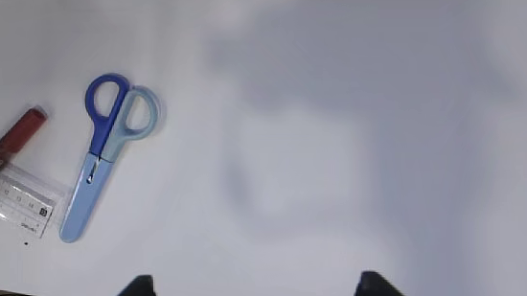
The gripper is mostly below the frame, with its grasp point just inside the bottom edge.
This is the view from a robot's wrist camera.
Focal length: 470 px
Q: Is the blue scissors at (101, 153) to your left, gripper-wise?
A. Yes
B. No
A: A
Q: Suppose you drive the end effector forward by 30 centimetres. Would you still come up short of the blue scissors at (101, 153)?
A. No
B. Yes
A: A
